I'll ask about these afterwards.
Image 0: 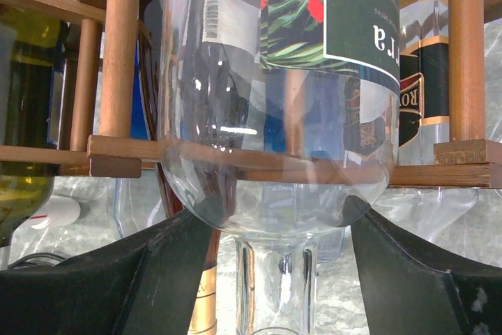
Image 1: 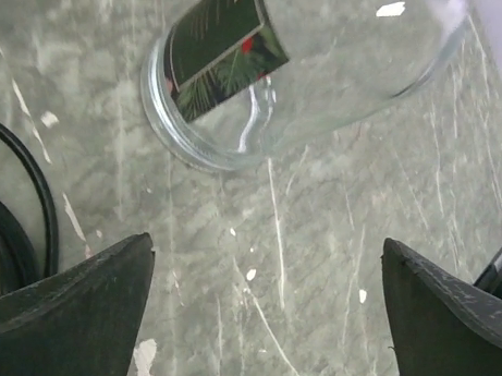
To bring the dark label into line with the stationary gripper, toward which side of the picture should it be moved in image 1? right
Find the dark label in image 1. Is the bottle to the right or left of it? right
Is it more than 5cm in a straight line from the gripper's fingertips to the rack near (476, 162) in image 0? yes
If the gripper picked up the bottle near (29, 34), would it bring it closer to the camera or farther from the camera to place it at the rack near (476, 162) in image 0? closer
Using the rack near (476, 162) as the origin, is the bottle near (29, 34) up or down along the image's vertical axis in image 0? up
